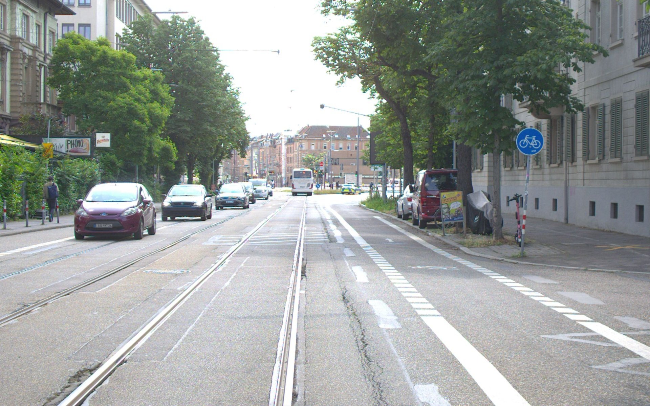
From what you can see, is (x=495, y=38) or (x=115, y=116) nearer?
(x=495, y=38)

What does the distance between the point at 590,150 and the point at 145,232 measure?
15546 mm

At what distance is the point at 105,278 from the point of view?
58.9ft

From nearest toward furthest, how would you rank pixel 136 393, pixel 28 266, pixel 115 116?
pixel 136 393, pixel 28 266, pixel 115 116

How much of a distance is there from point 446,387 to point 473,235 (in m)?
24.9

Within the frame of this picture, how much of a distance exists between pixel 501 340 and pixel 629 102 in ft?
75.7

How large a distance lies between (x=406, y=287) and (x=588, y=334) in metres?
5.02

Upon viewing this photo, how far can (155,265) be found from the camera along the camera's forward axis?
67.3ft

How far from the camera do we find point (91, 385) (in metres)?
8.82

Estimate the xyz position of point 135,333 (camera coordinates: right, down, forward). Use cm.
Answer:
(-186, 134, 1157)

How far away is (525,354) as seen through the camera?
10308 millimetres

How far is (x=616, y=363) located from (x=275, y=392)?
335cm

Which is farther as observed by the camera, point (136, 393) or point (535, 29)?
point (535, 29)

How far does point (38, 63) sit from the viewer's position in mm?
69756

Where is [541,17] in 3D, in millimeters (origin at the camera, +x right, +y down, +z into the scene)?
(5222, -4321, 27749)

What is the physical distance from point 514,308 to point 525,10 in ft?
52.1

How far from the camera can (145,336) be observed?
11.4 m

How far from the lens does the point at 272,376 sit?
29.8 feet

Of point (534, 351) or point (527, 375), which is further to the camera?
point (534, 351)

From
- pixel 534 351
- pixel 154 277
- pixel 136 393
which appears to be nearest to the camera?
pixel 136 393

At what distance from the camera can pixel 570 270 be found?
21.9 metres

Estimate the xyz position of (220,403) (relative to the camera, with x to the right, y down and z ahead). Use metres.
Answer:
(-0.70, 1.38, 7.90)

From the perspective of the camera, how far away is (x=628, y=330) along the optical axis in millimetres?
12496
